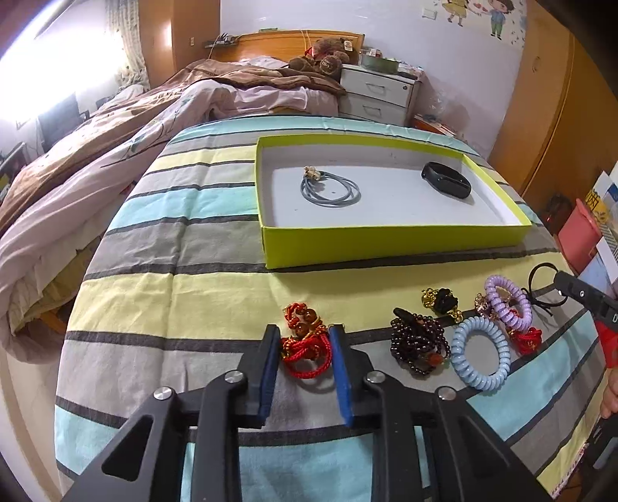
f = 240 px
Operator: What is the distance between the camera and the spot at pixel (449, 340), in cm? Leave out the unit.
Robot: 12.8
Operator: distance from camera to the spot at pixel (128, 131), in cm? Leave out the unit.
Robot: 50.7
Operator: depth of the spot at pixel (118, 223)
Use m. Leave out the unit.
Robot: 0.171
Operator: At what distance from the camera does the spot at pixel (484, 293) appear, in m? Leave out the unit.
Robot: 0.153
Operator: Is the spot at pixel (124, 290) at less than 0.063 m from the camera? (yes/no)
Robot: no
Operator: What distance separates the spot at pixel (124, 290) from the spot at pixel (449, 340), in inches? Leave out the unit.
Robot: 8.6
